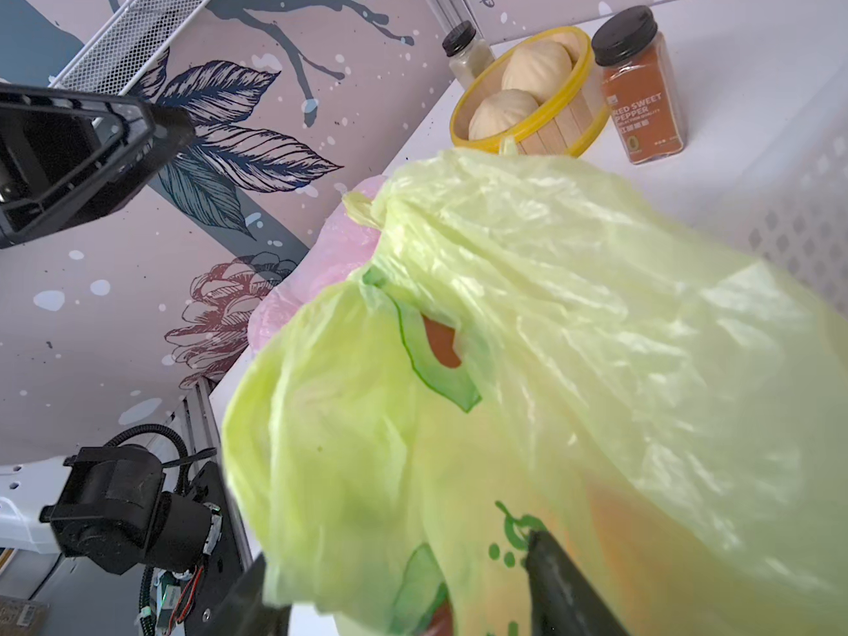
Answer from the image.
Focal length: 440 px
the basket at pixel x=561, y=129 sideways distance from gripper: right: 146 millimetres
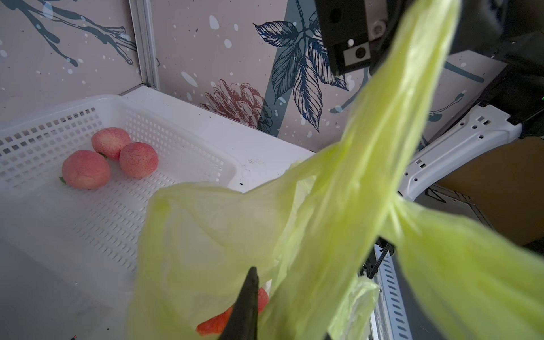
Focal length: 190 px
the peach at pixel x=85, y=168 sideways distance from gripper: left: 320 millimetres
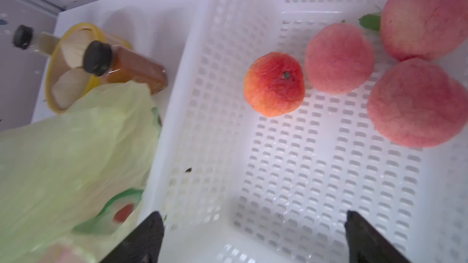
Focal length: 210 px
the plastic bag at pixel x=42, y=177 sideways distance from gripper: left: 142 millimetres
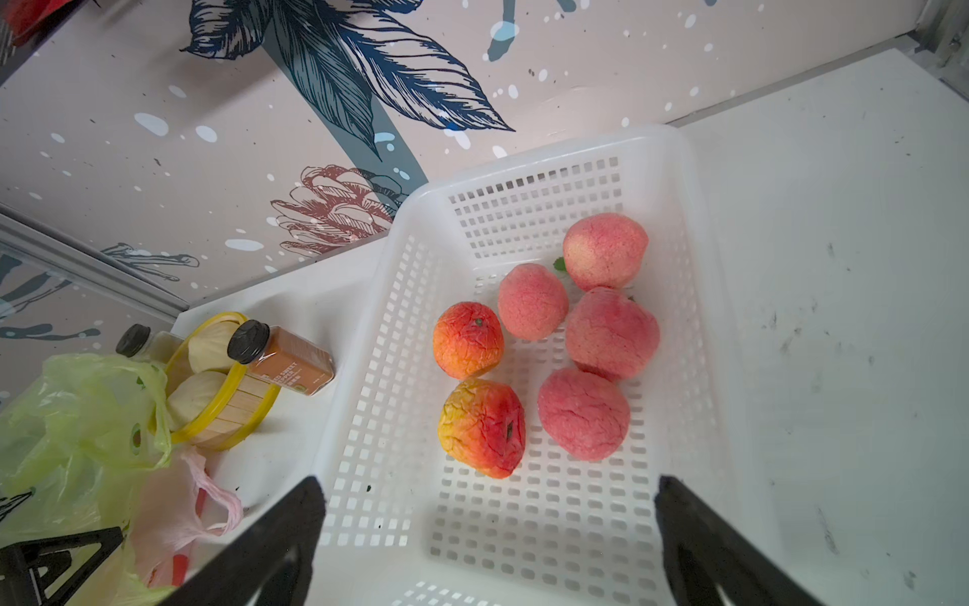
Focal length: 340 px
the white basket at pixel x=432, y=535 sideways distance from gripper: left: 47 millimetres
